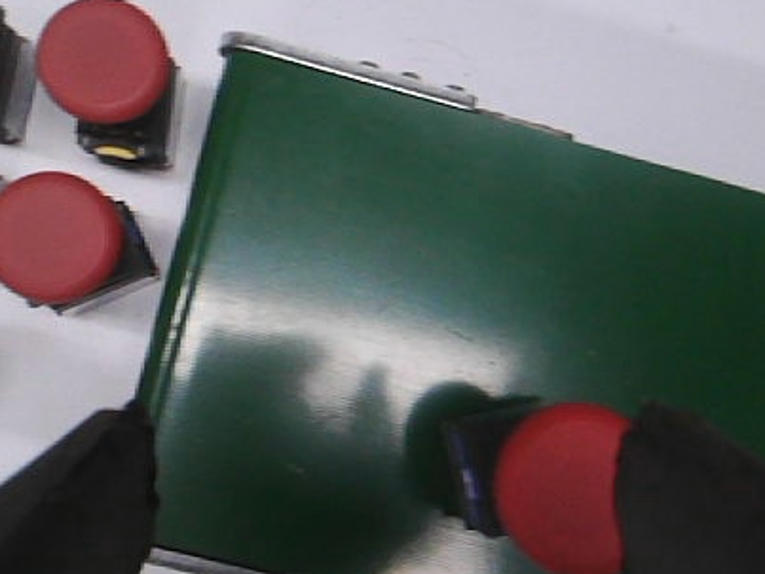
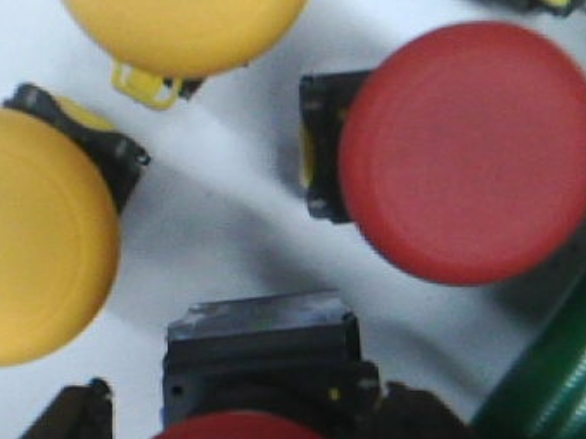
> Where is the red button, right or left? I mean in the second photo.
Right.
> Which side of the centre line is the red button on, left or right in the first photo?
Left.
